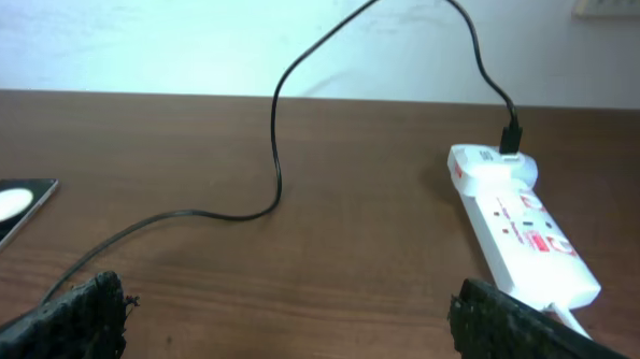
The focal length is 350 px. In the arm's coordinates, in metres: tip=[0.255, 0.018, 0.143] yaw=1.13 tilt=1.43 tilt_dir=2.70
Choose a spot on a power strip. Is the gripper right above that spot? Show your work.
Power strip: pixel (540, 272)
Where the gripper would land: below the picture
Gap right in the picture ≈ 0.181 m
Gap up in the picture ≈ 0.114 m
Picture right, in the arm's axes = (cos(yaw), sin(yaw)) = (cos(1.13), sin(1.13)) = (0.427, 0.904)
Picture up, in the arm's axes = (-sin(yaw), cos(yaw)) = (-0.904, 0.427)
Move = gap right × picture right + gap up × picture up = 0.181 × (0.427, 0.904) + 0.114 × (-0.904, 0.427) = (-0.026, 0.212) m
New position = tip + move = (0.255, 0.018) + (-0.026, 0.212) = (0.229, 0.230) m
Length of the move = √((-0.026)² + 0.212²) = 0.214 m
Lined up (within 0.02 m)? 0.214 ≥ 0.02, so no
